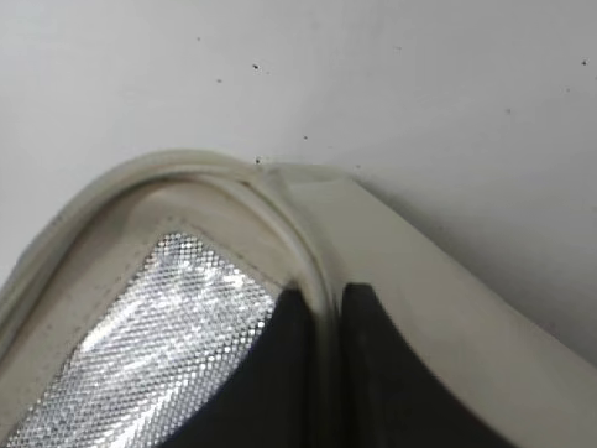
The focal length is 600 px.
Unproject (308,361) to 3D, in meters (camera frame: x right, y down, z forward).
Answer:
(0.002, 0.021, 0.093)

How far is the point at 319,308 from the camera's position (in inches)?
4.34

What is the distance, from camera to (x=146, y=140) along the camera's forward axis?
0.298 meters

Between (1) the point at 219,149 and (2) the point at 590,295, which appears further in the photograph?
(1) the point at 219,149

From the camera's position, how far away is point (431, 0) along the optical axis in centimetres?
24.1

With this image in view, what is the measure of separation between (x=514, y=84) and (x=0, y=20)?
0.880 feet

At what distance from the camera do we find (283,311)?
0.337 ft

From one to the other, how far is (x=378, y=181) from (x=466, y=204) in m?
0.038

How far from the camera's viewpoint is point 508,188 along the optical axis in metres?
0.233

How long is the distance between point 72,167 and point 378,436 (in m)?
0.280

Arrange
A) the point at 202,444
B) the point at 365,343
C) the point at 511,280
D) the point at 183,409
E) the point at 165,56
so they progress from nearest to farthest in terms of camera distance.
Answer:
1. the point at 202,444
2. the point at 365,343
3. the point at 183,409
4. the point at 511,280
5. the point at 165,56

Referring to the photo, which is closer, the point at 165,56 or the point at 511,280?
the point at 511,280

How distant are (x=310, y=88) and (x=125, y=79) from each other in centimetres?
9.8

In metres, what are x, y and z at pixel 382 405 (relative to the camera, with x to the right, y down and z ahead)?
(0.011, 0.023, 0.076)

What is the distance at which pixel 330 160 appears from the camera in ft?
0.856

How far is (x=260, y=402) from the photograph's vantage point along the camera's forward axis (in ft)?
0.257

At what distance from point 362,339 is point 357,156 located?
17.0cm

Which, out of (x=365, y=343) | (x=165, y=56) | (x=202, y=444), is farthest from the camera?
(x=165, y=56)

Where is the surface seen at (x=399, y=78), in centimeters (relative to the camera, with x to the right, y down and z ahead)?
(4.2, -6.0, 24.8)

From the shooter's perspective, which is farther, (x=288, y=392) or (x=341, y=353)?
(x=341, y=353)

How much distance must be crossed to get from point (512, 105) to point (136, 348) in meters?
0.162

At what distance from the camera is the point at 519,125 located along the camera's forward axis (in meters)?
0.230

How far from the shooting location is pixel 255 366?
0.087m
